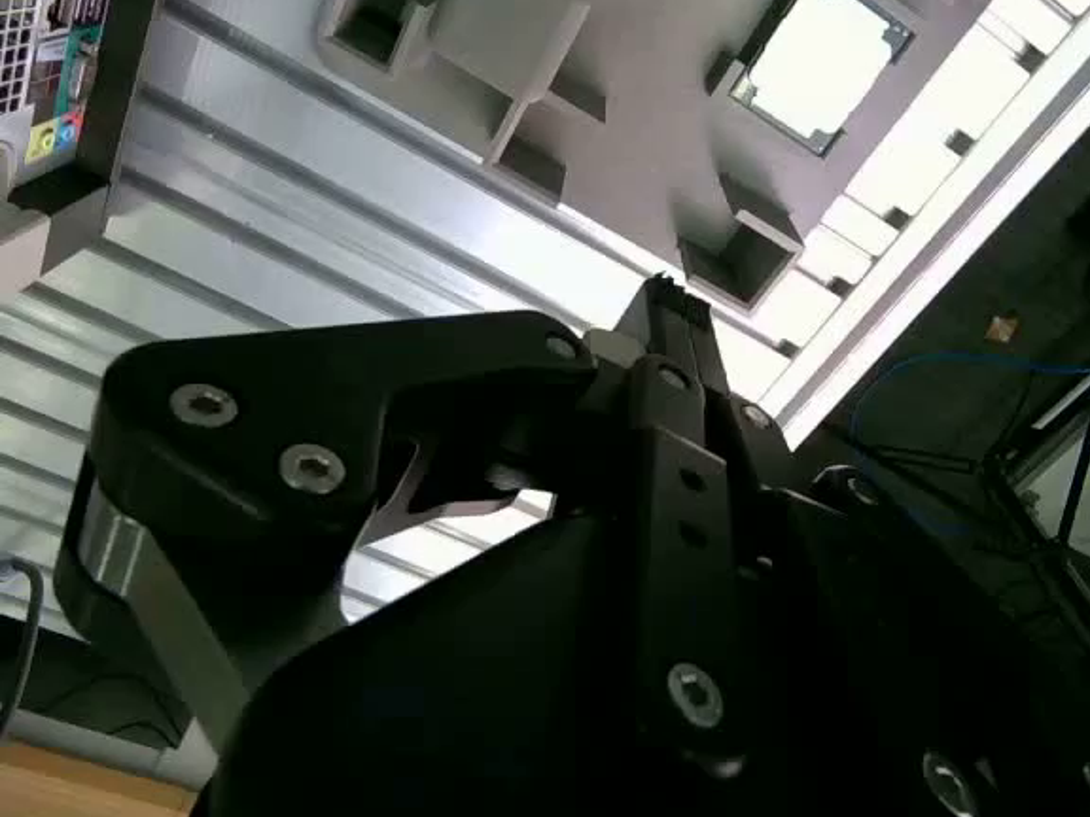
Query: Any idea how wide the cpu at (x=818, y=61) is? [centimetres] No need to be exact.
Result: 4
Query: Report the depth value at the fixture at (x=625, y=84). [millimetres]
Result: 299
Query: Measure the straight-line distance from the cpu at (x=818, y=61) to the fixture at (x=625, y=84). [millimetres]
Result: 74
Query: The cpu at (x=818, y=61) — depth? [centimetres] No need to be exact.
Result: 28
